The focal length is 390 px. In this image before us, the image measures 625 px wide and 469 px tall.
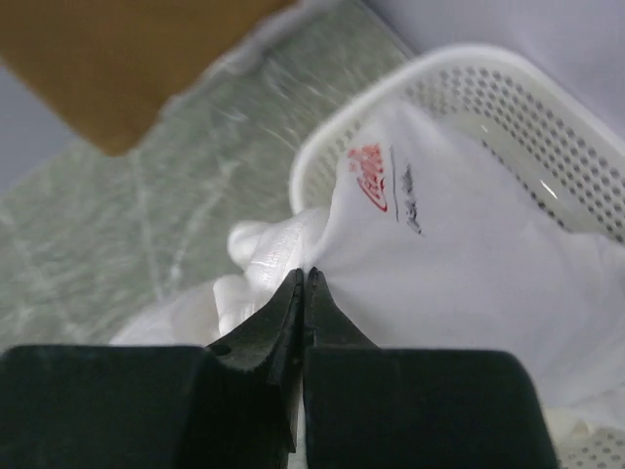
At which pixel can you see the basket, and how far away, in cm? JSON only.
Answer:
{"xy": [547, 107], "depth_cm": 31.5}

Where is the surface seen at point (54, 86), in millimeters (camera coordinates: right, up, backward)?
(-199, 109, -284)

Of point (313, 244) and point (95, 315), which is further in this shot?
point (95, 315)

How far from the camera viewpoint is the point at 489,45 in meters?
0.36

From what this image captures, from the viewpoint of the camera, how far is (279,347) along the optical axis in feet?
0.26

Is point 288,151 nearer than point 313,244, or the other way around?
point 313,244

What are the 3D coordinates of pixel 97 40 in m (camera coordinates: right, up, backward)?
(-0.171, 0.147, -0.291)

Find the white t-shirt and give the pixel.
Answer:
(458,244)

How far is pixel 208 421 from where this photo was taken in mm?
36

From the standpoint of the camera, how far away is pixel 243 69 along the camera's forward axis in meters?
0.50

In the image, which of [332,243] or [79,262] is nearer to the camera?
[332,243]

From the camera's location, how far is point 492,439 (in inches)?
1.15

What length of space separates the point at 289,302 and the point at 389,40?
443mm

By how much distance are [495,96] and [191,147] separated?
1.160 ft

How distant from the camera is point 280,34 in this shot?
0.49 m

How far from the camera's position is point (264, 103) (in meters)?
0.48

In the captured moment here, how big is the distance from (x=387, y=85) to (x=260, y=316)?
0.30m

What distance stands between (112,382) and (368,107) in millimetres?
353

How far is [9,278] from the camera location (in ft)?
1.65
